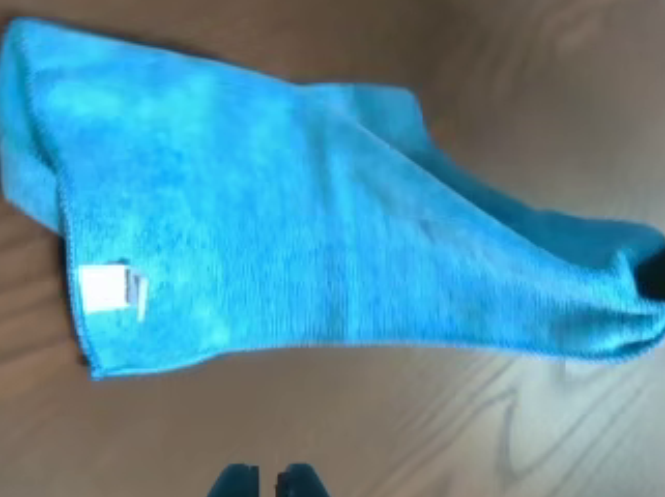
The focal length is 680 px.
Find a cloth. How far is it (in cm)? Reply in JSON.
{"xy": [253, 197], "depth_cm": 35.9}
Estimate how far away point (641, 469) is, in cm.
51.3
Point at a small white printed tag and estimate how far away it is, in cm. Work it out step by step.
Pixel: (112, 284)
Edges: (81, 293), (146, 293)
Apparent span = 146 - 81 = 65 px
Actual span: about 3.0 cm
Distance from the camera = focal length * actual span / apparent span = 680 * 3.0 / 65 = 31.4 cm
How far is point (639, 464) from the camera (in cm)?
51.5
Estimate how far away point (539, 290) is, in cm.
29.5
